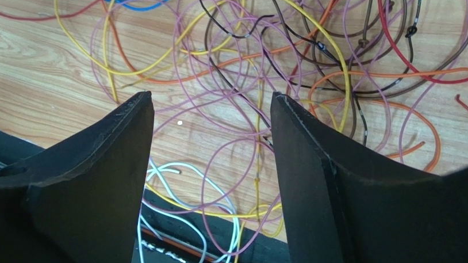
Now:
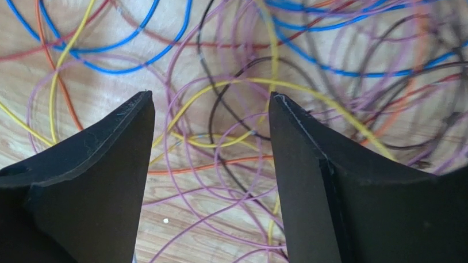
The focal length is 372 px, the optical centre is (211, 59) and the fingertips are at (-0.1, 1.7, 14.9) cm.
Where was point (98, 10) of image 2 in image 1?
out of view
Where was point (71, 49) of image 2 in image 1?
out of view
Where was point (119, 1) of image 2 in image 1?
out of view
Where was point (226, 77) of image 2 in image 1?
[214, 1]
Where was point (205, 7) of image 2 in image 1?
out of view
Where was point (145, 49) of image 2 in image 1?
out of view
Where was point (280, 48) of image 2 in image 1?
out of view
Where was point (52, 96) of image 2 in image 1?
[105, 34]
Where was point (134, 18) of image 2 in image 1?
out of view
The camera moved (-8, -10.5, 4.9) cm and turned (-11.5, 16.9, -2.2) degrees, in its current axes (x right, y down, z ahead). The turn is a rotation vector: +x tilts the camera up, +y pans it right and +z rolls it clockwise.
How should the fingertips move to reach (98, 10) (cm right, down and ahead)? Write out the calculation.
Match in image 1: out of view, so can't triangulate
Estimated depth ≈ 19.9 cm
Right of the camera = (x − centre x) × depth ÷ focal length = (98 − 211) × 19.9 ÷ 372 = -6.0 cm
Down from the camera = (y − centre y) × depth ÷ focal length = (10 − 59) × 19.9 ÷ 372 = -2.6 cm
From the fingertips = (right, down, depth) − fingertips = (-6.0, -2.6, 19.9) − (-0.1, 1.7, 14.9) = (-5.9, -4.3, 5.0) cm
Between the fingers? no
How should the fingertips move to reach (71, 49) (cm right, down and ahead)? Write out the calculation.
Match in image 1: out of view, so can't triangulate
Estimated depth ≈ 20.5 cm
Right of the camera = (x − centre x) × depth ÷ focal length = (71 − 211) × 20.5 ÷ 372 = -7.7 cm
Down from the camera = (y − centre y) × depth ÷ focal length = (49 − 59) × 20.5 ÷ 372 = -0.6 cm
From the fingertips = (right, down, depth) − fingertips = (-7.7, -0.6, 20.5) − (-0.1, 1.7, 14.9) = (-7.6, -2.3, 5.6) cm
Between the fingers? no
